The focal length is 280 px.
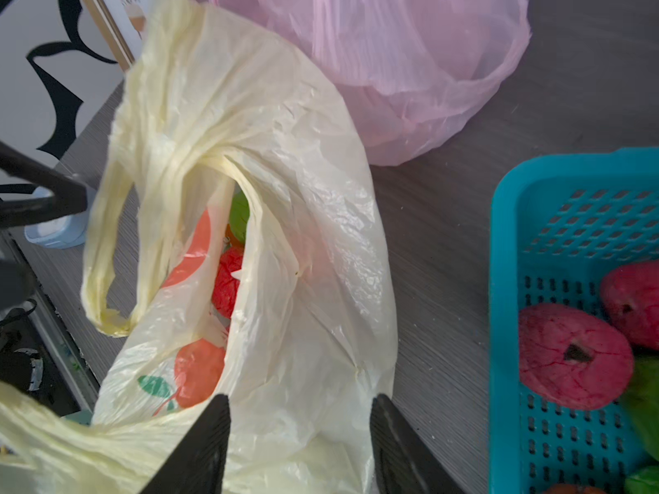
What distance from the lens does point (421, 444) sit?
72mm

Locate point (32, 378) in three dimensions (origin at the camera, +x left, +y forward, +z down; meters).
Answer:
(0.364, 0.308, 0.150)

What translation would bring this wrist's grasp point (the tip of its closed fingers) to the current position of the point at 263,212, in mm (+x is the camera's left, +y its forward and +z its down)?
(27, 41, -67)

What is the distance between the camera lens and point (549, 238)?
225mm

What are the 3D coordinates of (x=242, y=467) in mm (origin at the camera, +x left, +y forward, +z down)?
(47, 145, 111)

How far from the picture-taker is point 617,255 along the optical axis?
0.228 metres

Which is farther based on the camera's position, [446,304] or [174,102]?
[446,304]

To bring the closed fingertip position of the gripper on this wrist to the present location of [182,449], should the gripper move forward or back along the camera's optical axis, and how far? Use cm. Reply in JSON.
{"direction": "back", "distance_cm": 2.9}

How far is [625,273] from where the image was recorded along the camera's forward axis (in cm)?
21.2

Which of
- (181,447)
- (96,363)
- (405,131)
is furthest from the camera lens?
(96,363)

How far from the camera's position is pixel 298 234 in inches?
6.10

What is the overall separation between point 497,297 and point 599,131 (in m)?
0.228

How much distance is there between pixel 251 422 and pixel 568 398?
0.198 metres

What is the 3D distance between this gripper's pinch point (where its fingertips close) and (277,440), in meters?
0.072

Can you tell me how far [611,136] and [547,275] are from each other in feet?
0.440

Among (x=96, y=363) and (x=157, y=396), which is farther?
(x=96, y=363)

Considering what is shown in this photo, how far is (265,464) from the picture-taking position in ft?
0.493

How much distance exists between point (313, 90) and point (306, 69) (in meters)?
0.011

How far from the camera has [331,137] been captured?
0.147 meters

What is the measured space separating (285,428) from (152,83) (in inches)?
7.10

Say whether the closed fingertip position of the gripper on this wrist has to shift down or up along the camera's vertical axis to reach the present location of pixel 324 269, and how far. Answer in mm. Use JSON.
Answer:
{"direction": "up", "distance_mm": 39}

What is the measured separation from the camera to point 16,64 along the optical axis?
0.389 meters

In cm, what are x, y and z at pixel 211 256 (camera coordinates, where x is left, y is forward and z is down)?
(6.8, 15.4, 0.5)

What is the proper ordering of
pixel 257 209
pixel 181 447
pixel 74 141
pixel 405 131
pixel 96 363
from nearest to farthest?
pixel 181 447
pixel 257 209
pixel 405 131
pixel 96 363
pixel 74 141

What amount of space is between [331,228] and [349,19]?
124mm

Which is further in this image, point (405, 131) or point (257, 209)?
point (405, 131)

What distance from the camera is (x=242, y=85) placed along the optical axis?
14.2 centimetres
